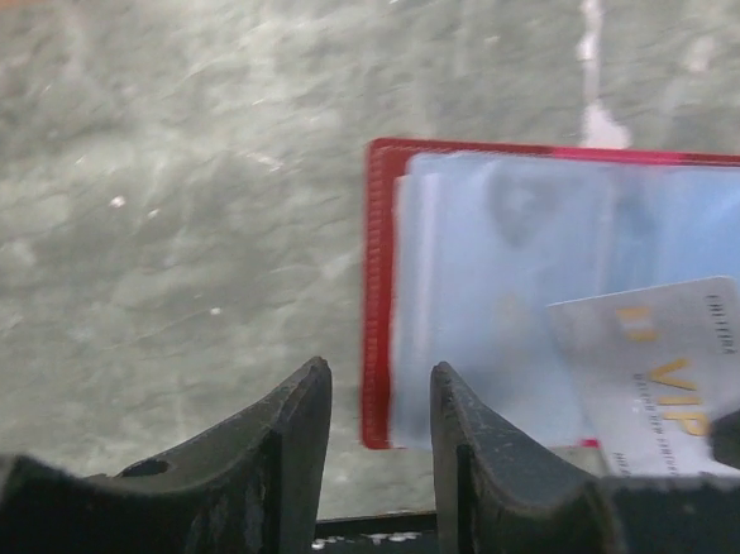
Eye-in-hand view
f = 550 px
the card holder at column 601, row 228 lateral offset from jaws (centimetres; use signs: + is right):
6.7
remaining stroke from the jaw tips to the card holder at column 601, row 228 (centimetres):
4.5
